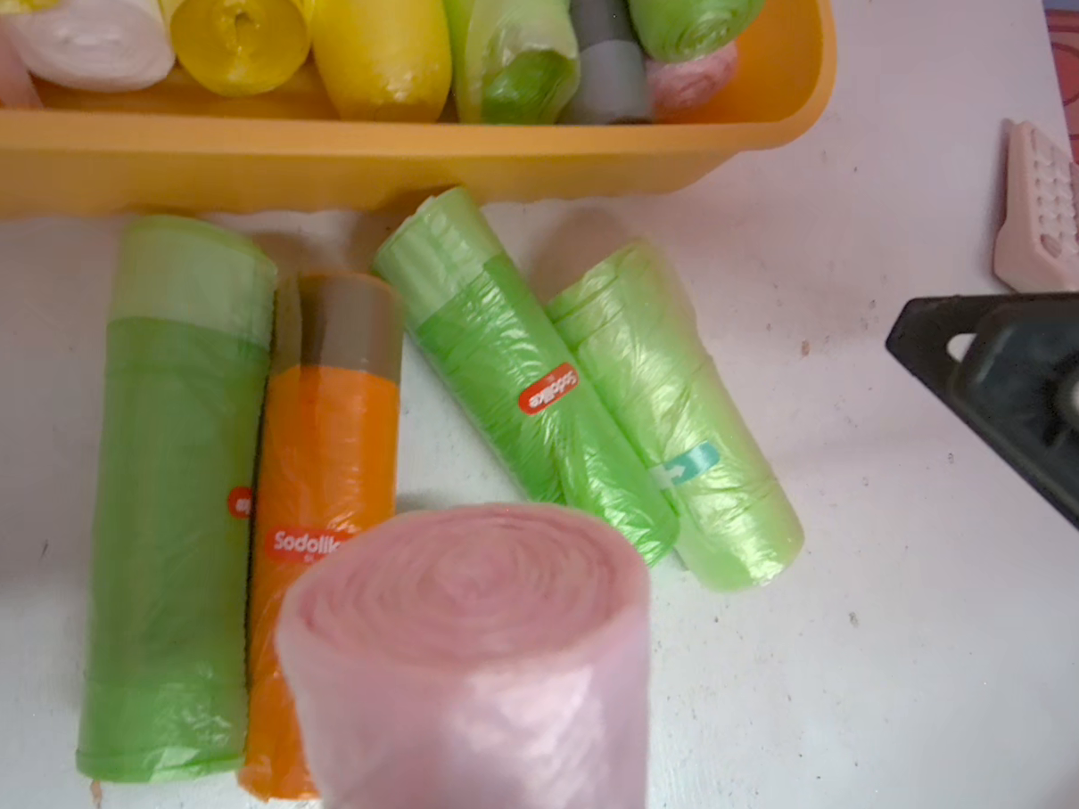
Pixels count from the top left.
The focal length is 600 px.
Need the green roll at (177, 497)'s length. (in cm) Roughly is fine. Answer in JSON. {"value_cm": 15}
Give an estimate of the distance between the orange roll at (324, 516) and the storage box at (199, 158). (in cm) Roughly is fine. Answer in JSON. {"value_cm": 9}
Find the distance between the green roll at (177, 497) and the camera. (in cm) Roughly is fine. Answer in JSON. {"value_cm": 17}
